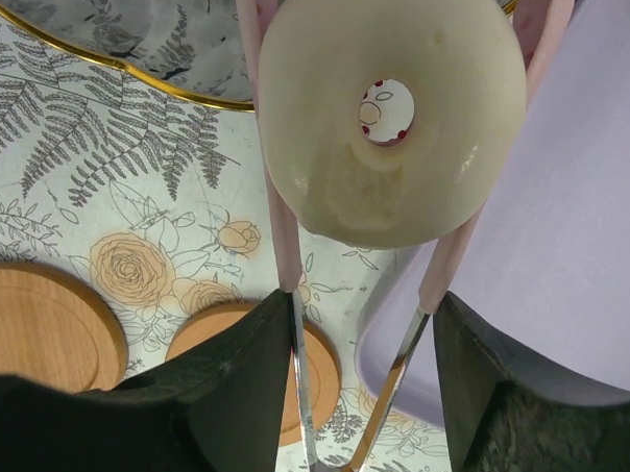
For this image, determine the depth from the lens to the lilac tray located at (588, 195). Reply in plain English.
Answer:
Looks like 0.184 m.
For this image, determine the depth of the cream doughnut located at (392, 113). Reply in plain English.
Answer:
Looks like 0.184 m.
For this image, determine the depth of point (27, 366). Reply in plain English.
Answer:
Looks like 0.245 m.
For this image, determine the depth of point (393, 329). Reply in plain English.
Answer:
Looks like 0.219 m.
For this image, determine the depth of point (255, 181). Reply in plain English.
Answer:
Looks like 0.201 m.
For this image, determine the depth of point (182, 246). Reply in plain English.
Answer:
Looks like 0.217 m.
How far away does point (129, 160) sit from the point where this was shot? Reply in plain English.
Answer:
Around 0.204 m.
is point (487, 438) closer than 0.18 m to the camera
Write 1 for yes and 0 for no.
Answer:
1
